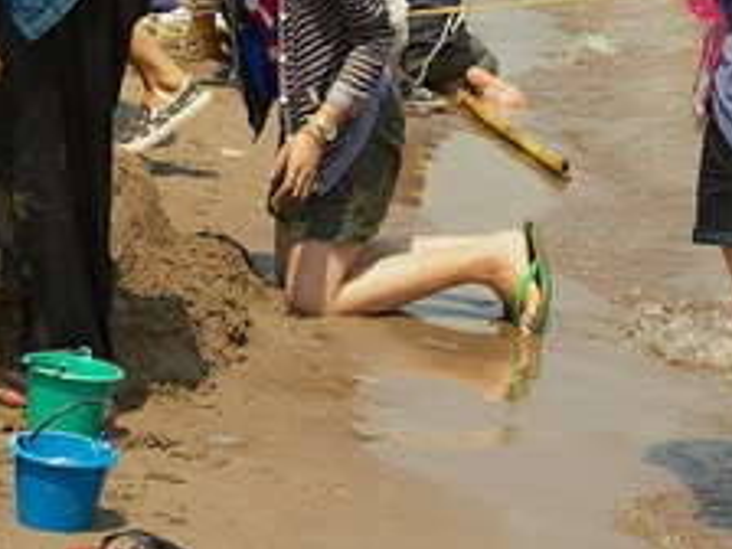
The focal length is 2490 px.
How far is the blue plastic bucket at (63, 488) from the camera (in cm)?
476.6
